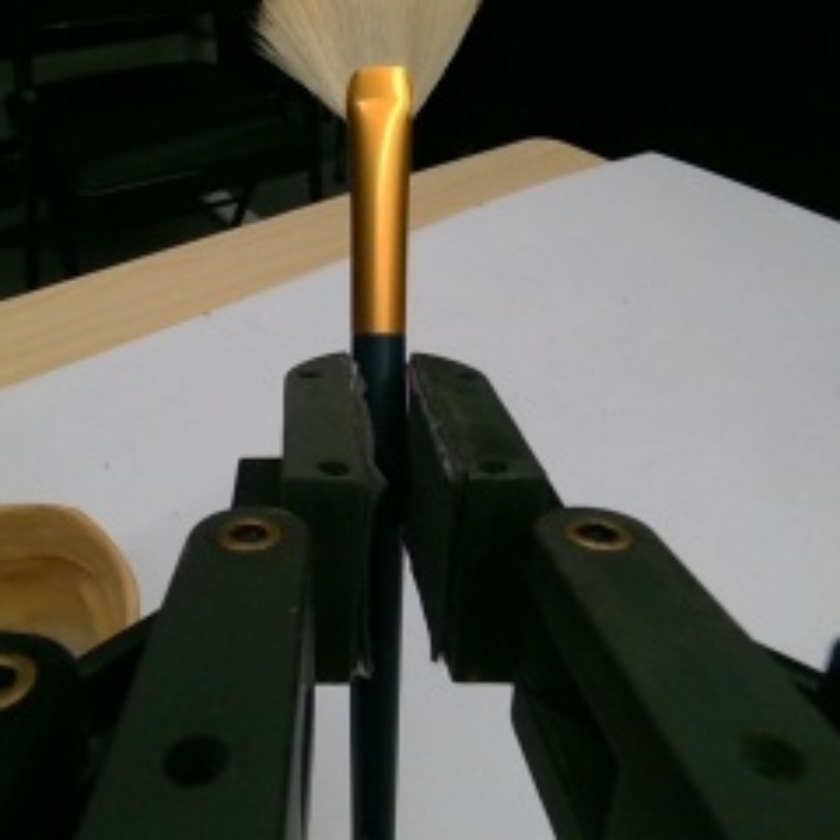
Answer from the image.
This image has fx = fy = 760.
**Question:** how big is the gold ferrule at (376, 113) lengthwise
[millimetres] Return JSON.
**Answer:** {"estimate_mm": 33}

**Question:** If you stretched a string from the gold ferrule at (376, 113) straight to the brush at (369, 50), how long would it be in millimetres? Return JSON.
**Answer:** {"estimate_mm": 12}

